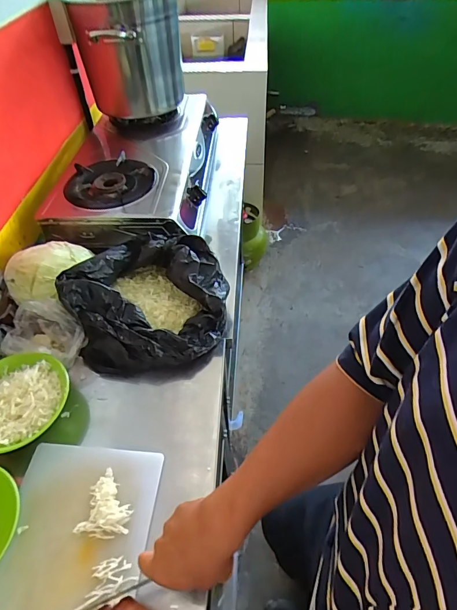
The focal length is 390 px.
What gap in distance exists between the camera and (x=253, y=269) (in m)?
1.925

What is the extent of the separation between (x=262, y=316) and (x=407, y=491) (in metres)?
1.489

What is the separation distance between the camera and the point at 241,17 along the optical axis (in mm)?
1701

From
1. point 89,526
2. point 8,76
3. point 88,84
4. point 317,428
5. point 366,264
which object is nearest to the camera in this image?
point 317,428

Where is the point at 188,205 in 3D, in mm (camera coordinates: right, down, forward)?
(-96, -236, 916)

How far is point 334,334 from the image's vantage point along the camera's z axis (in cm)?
167.5

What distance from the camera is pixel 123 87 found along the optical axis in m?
1.009

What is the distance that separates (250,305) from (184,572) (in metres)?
1.467

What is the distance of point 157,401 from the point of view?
67.5 centimetres

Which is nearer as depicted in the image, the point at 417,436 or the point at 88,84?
the point at 417,436

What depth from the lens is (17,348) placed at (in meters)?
0.662

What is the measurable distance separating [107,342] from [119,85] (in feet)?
2.339

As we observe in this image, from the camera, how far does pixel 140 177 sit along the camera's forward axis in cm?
92.2

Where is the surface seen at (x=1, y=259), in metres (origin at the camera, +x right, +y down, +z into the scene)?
(-0.500, -0.100, 0.848)

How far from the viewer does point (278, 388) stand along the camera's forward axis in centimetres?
151.7

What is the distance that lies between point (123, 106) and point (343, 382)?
39.22 inches

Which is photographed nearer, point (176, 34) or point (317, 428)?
point (317, 428)

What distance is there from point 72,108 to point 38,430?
88.0 cm

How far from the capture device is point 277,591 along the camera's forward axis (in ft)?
3.713

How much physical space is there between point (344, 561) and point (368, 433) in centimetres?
11.7

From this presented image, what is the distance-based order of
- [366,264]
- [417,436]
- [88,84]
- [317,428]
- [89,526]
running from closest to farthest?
[417,436] < [317,428] < [89,526] < [88,84] < [366,264]

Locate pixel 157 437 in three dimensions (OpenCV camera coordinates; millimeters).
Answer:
(-116, 215, 628)
